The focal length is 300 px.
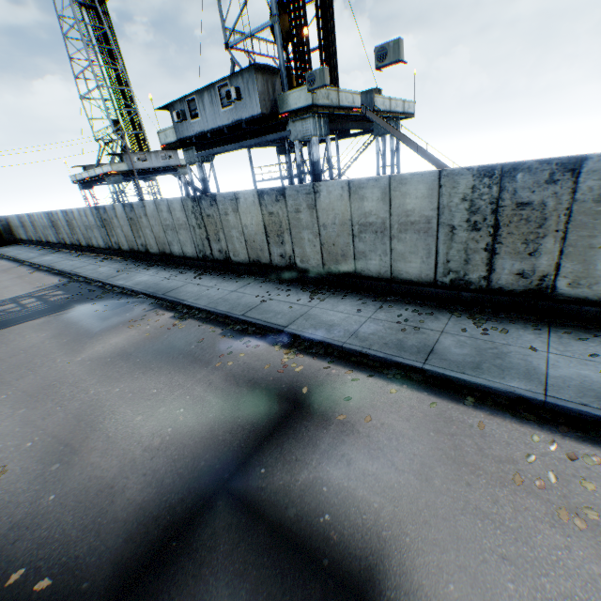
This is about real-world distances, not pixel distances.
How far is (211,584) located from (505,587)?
314 cm

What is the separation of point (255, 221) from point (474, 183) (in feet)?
23.8

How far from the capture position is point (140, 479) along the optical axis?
480 centimetres

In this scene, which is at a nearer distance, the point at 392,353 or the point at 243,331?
the point at 392,353

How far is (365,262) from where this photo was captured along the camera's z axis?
924 centimetres

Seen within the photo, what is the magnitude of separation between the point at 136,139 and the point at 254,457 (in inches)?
1983

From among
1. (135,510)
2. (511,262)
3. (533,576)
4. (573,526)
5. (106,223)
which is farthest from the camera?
(106,223)

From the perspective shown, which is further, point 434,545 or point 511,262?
point 511,262

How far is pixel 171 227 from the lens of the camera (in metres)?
15.1

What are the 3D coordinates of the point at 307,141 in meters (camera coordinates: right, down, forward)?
(0.36, -8.04, 15.17)

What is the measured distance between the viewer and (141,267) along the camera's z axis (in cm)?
1712

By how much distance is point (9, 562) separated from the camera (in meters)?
3.95

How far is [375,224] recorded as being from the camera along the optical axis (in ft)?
28.1

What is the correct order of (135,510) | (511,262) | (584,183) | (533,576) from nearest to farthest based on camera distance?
(533,576), (135,510), (584,183), (511,262)

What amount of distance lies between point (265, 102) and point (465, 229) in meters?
11.0

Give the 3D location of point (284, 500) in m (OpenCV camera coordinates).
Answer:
(-0.23, 2.78, 4.18)

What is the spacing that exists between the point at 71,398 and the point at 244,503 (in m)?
5.37

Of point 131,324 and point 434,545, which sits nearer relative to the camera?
point 434,545

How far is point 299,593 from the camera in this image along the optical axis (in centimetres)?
324

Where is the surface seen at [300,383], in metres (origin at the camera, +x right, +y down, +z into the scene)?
(-0.01, 1.76, 6.38)

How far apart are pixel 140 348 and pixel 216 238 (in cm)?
620

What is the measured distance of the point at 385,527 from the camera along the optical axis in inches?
146

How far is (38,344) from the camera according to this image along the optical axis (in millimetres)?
10031
